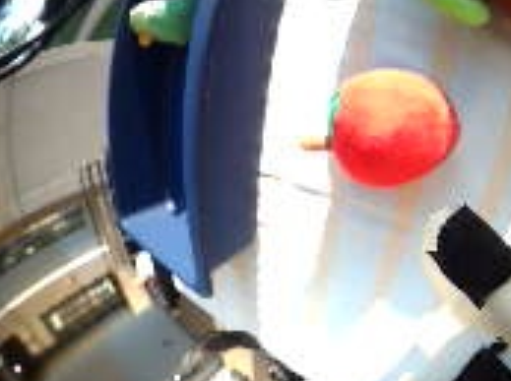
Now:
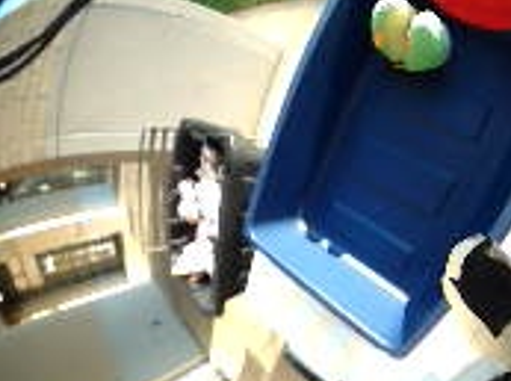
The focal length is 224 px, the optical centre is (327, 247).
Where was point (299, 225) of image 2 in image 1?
[166, 207]
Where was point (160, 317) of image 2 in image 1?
[169, 336]
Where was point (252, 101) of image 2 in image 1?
hidden
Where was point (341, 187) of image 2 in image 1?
[179, 160]
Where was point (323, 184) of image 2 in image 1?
[171, 163]
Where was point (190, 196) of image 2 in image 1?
hidden
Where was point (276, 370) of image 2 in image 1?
hidden
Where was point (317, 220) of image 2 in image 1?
[177, 195]
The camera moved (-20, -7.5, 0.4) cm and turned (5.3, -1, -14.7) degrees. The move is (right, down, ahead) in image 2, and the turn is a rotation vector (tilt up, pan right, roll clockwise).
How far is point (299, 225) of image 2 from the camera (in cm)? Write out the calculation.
In image 1: (166, 207)
Lens distortion: too large to triangulate
Depth by eye ≈ 34.2 cm
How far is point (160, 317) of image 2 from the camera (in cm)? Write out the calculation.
In image 1: (169, 336)
Lens distortion: too large to triangulate
Depth by eye ≈ 303.4 cm
